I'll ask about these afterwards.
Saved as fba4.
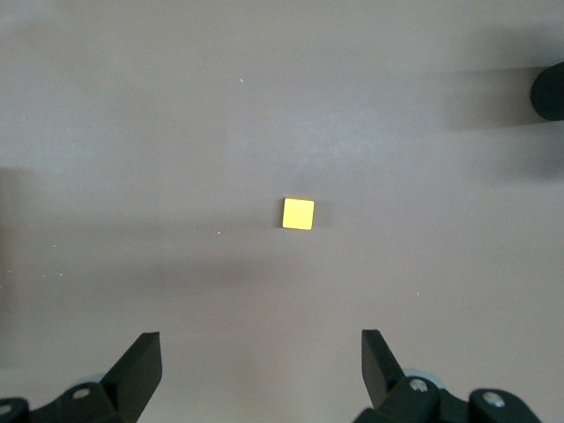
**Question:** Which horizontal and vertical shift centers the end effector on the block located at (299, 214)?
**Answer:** Right by 4.0cm, up by 0.9cm.

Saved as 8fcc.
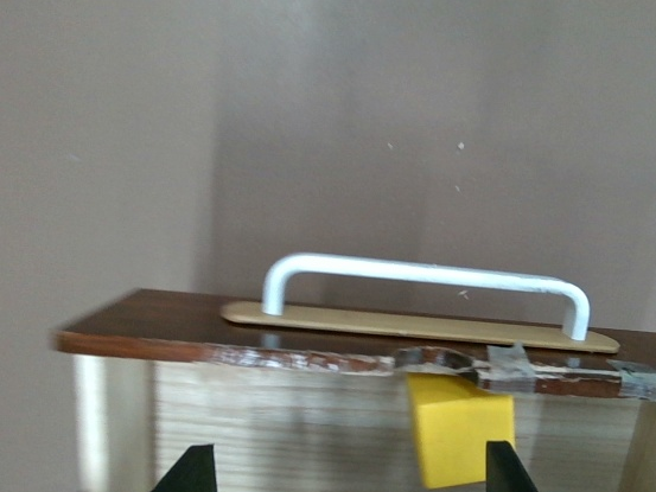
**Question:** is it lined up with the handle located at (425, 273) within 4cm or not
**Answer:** No.

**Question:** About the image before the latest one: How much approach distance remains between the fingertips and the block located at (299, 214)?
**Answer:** 41.6cm.

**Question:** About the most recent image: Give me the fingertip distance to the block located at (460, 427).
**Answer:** 7.8cm.

